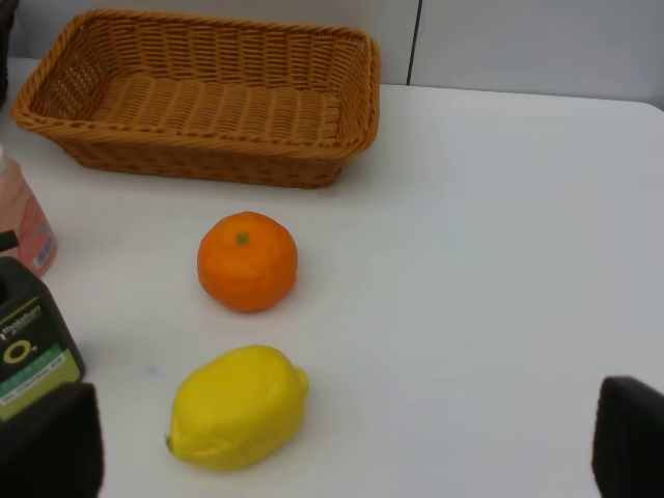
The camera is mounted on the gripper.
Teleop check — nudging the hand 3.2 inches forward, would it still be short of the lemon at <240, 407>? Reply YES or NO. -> YES
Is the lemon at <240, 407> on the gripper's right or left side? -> Left
